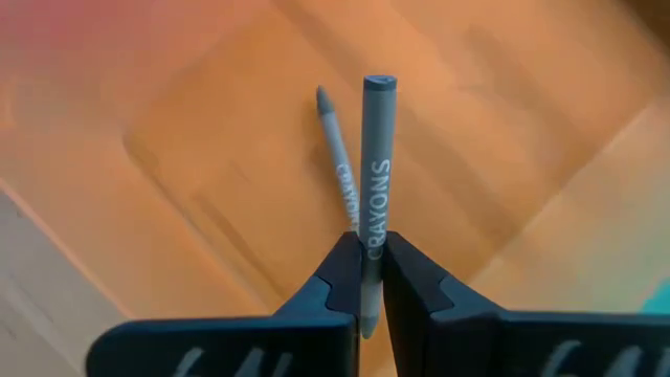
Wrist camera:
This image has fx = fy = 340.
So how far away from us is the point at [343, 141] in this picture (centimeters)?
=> 16.5
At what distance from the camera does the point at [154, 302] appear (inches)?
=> 6.1
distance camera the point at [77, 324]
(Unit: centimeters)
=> 15.1
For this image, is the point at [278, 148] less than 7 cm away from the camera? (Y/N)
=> N
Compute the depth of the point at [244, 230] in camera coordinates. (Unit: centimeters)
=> 16.0
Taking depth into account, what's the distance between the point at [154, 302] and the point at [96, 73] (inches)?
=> 4.4
